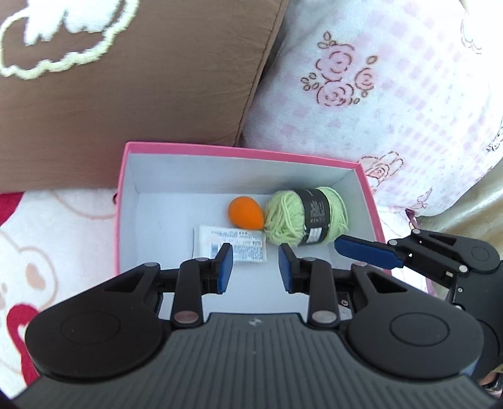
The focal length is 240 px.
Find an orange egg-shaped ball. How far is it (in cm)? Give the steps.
Location: (246, 213)
Edges: (227, 213), (263, 213)
Size in pixels = 263 - 227 = 36 px
Physical size ≈ 4.6 cm
Depth = focal length · physical size / size in pixels = 240 · 4.6 / 36 = 30.7 cm
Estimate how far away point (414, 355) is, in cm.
3.9
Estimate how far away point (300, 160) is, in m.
0.272
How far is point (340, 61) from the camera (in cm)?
19.5
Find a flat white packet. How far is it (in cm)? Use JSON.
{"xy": [245, 247], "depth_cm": 28.7}
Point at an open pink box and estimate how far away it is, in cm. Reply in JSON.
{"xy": [239, 149], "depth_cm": 23.7}
